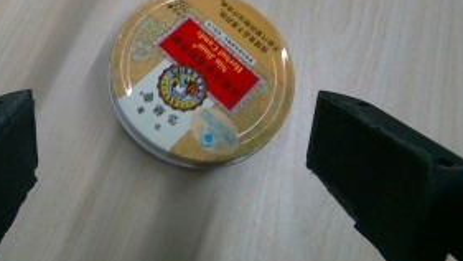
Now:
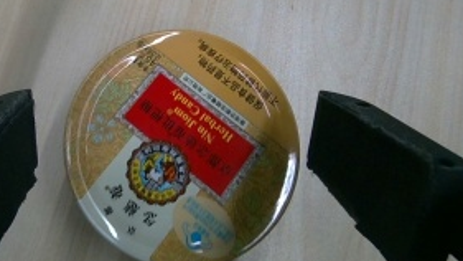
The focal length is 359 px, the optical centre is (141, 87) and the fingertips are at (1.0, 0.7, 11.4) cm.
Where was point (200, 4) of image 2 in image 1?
out of view
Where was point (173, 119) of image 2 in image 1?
[196, 51]
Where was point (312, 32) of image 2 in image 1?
[310, 17]
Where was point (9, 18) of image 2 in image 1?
out of view
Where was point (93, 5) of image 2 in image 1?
out of view
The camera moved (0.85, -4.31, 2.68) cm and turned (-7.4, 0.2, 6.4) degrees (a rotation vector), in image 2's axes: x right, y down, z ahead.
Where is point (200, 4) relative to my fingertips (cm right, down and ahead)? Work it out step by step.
Match in image 1: out of view, so can't triangulate
Depth by eye ≈ 14.3 cm
Right of the camera = (x − centre x) × depth ÷ focal length = (200 − 141) × 14.3 ÷ 359 = 2.4 cm
Down from the camera = (y − centre y) × depth ÷ focal length = (4 − 87) × 14.3 ÷ 359 = -3.3 cm
Offset = (right, down, depth) − fingertips = (2.4, -3.3, 14.3) − (1.0, 0.7, 11.4) = (1.4, -4.0, 2.9) cm
Is that point where the fingertips would close? no
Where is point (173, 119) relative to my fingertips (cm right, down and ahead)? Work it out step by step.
Match in image 1: (196, 51)
Lens distortion: small
With the camera's turn undone = (196, 51) rotated by (7.4, -0.2, -6.4) degrees = (189, -3)
Parallax in y = -3 − 119 = -122 px
Pixels from centre = -3 − 87 = -90 px
Depth = (focal length × move down − pixels from centre × move ahead) ÷ parallax = (359 × (-4.31) − (-90) × 2.68) ÷ (-122) = (-1547.29 − (-241.2)) ÷ (-122) = -1306.09 ÷ (-122) = 10.7 cm
Right of the camera = (x − centre x) × depth ÷ focal length = (173 − 141) × 10.7 ÷ 359 = 1.0 cm
Down from the camera = (y − centre y) × depth ÷ focal length = (119 − 87) × 10.7 ÷ 359 = 1.0 cm
Offset = (right, down, depth) − fingertips = (1.0, 1.0, 10.7) − (1.0, 0.7, 11.4) = (0.0, 0.3, -0.7) cm
Is that point where the fingertips would close? yes
